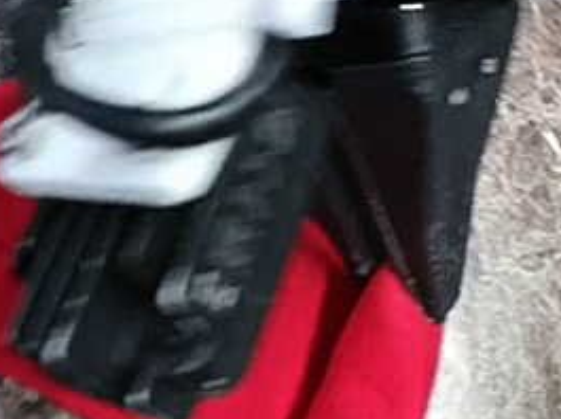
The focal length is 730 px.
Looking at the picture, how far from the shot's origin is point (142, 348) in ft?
0.287

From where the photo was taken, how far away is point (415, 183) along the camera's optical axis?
0.141 m

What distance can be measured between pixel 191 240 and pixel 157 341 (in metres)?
0.014

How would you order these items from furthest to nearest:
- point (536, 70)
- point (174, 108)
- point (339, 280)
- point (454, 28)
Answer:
point (536, 70)
point (339, 280)
point (454, 28)
point (174, 108)

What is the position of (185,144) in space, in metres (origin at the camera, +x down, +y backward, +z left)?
(-0.007, -0.084, 0.011)

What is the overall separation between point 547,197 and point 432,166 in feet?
0.328

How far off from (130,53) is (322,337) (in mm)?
105

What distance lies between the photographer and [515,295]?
0.203m

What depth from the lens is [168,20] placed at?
9.5 cm

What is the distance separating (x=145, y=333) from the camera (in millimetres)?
88

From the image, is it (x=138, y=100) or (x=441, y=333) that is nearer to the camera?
(x=138, y=100)

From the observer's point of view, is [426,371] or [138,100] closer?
[138,100]

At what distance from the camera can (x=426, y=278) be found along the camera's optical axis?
16.4 cm

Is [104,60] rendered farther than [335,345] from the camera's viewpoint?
No

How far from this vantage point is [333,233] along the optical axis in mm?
172

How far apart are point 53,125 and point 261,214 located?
3.1 centimetres

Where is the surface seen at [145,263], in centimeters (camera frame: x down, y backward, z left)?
(0.6, -8.4, 1.6)

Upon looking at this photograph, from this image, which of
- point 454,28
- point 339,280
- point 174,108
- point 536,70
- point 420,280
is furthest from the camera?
point 536,70

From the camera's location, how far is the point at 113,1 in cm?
10.3

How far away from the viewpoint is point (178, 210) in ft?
0.287

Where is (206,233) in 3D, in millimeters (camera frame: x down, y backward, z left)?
(3, -86, 9)

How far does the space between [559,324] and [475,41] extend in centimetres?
9.7

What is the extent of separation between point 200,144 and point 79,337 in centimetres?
2.7
